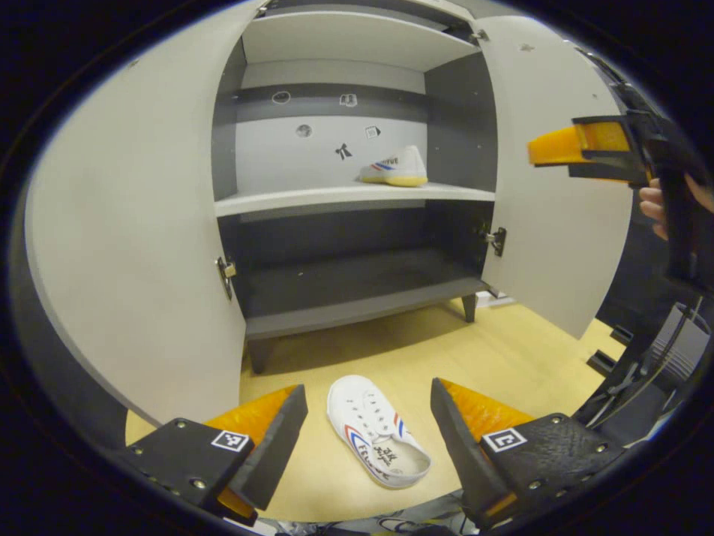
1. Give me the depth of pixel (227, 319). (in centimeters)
I'd say 26.4 cm.
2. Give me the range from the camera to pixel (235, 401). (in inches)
About 8.2 in.
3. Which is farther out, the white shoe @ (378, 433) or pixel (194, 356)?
The white shoe @ (378, 433), I'd say.
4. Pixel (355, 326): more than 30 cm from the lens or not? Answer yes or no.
yes
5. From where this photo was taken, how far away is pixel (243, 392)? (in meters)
Pixel (243, 392) sits about 0.331 m away.
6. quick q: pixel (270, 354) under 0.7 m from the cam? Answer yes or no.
yes
